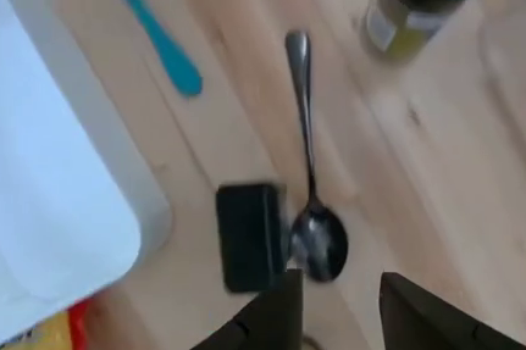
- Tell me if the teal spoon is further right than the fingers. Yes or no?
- no
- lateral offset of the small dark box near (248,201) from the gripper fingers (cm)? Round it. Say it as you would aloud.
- four centimetres left
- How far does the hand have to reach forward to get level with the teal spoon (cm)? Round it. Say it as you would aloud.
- nineteen centimetres
